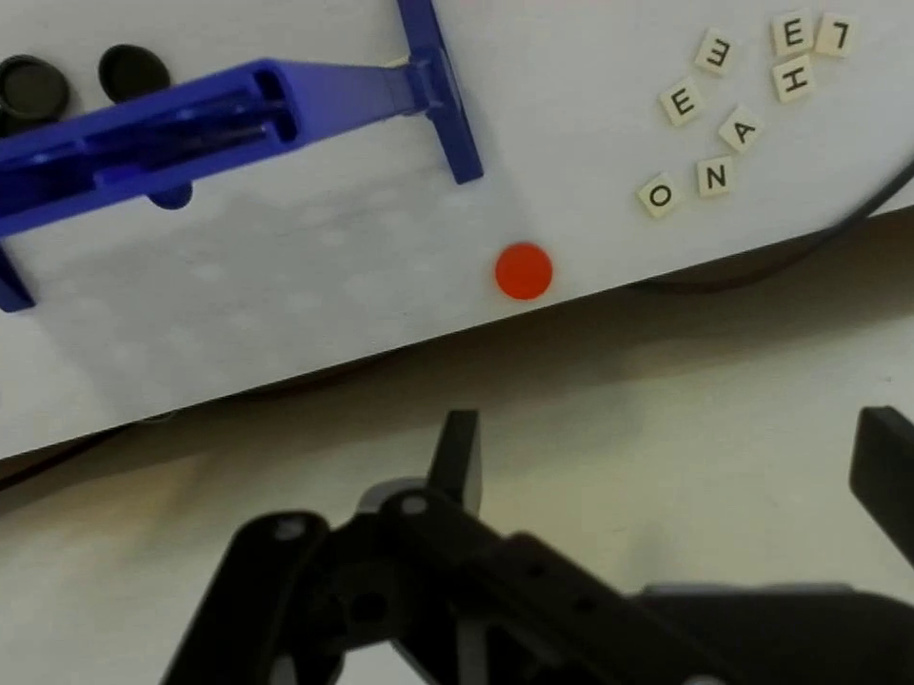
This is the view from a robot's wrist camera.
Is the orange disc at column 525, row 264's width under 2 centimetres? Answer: no
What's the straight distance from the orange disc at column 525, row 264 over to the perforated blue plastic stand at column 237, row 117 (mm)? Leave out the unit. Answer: 260
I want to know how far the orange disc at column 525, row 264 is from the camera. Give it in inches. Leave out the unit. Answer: 15.3
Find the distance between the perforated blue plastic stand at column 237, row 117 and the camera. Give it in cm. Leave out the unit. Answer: 13.3
